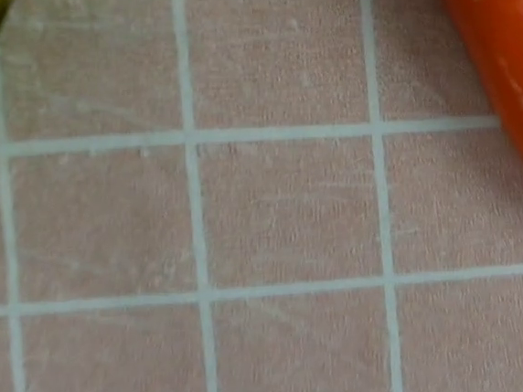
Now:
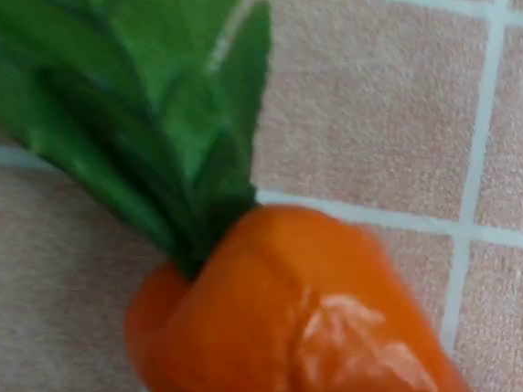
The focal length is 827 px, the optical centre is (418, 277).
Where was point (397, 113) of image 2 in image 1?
out of view
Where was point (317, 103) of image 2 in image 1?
out of view
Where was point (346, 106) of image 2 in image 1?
out of view
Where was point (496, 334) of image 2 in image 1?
out of view
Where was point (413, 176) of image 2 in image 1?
out of view
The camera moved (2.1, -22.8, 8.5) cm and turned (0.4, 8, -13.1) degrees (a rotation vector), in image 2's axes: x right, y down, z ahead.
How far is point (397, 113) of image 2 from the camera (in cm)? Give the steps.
Match in image 1: out of view, so can't triangulate
Depth by eye ≈ 17.7 cm
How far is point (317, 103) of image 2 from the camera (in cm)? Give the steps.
Match in image 1: out of view, so can't triangulate
Depth by eye ≈ 17.2 cm
